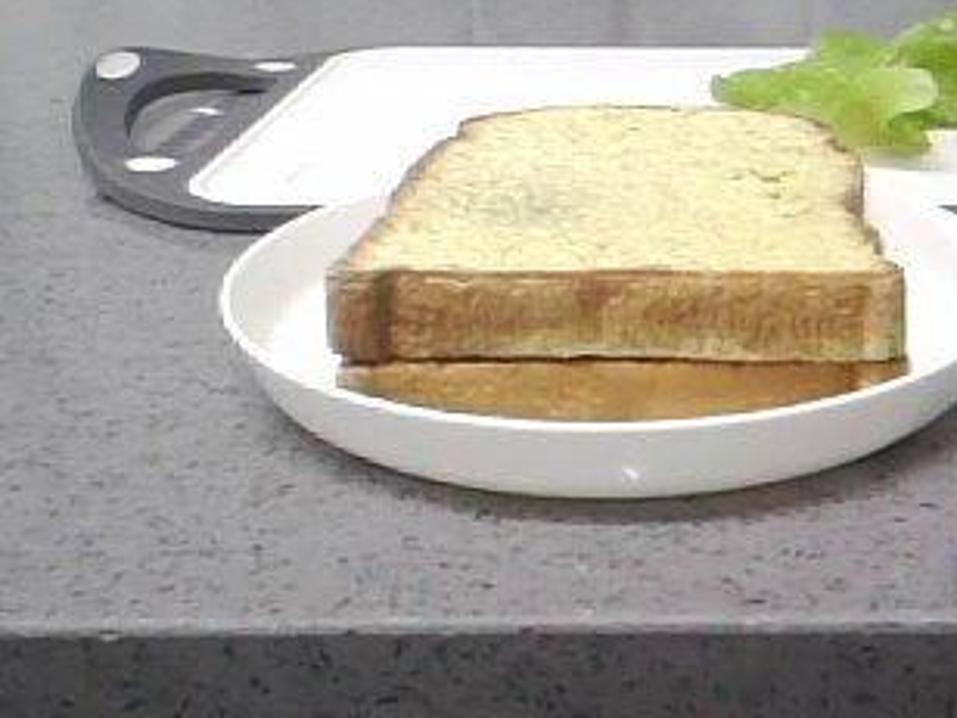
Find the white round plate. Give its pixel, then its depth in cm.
(274, 275), 37.7 cm
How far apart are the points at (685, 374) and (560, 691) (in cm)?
7.3
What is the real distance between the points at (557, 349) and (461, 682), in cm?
7.4
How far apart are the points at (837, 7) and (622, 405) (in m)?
0.587
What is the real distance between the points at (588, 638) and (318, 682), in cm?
4.7
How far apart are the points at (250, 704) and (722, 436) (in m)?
0.095
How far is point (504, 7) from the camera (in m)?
0.847
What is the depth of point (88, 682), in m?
0.262
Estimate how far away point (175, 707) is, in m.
0.264
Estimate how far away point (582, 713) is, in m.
0.265
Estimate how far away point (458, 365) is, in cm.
30.6
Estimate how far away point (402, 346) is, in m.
0.306
